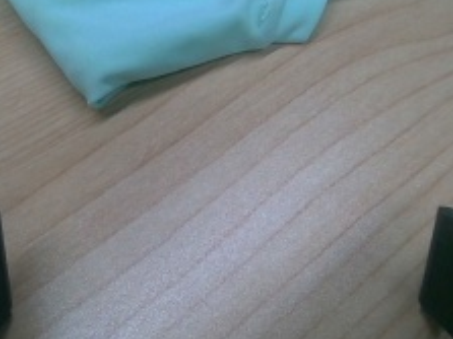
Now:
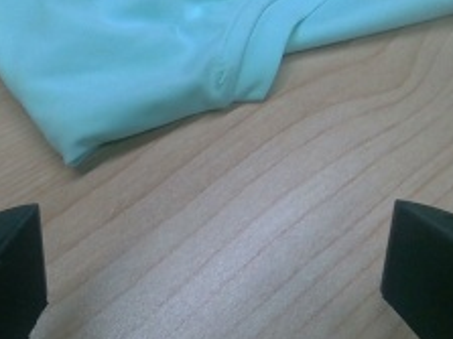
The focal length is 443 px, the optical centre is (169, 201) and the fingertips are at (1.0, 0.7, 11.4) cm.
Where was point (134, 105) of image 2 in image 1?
[167, 40]
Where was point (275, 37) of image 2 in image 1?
out of view
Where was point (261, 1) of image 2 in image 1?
out of view
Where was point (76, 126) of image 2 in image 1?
[100, 63]
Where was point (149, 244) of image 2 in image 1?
[184, 194]
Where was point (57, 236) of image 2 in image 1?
[80, 184]
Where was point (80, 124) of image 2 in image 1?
[105, 60]
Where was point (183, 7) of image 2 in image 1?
out of view
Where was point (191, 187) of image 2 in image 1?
[229, 134]
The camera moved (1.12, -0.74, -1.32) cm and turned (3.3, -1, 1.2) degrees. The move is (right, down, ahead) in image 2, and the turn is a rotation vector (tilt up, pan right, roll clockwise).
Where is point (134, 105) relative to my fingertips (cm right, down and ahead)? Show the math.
Match in image 1: (167, 40)
Lens distortion: small
Without the rotation = (167, 40) rotated by (-3.3, 1, -1.2) degrees = (172, 68)
Disparity in x = 172 - 134 = 38 px
Pixels from centre = 172 - 169 = 3 px
Depth = (focal length · move right - pixels from centre · move ahead) / disparity = (443 · 1.12 - 3 · (-1.32)) / 38 = (496.16 - (-3.96)) / 38 = 500.12 / 38 = 13.2 cm
Right of the camera = (x - centre x) · depth / focal length = (134 - 169) · 13.2 / 443 = -1.0 cm
Down from the camera = (y - centre y) · depth / focal length = (105 - 201) · 13.2 / 443 = -2.9 cm
Offset = (right, down, depth) - fingertips = (-1.0, -2.9, 13.2) - (1.0, 0.7, 11.4) = (-2.0, -3.6, 1.8) cm
Between the fingers? no
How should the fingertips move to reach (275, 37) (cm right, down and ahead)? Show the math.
Match in image 1: out of view, so can't triangulate
Estimated depth ≈ 14.9 cm
Right of the camera = (x - centre x) · depth / focal length = (275 - 169) · 14.9 / 443 = 3.6 cm
Down from the camera = (y - centre y) · depth / focal length = (37 - 201) · 14.9 / 443 = -5.5 cm
Offset = (right, down, depth) - fingertips = (3.6, -5.5, 14.9) - (1.0, 0.7, 11.4) = (2.6, -6.2, 3.5) cm
Between the fingers? no
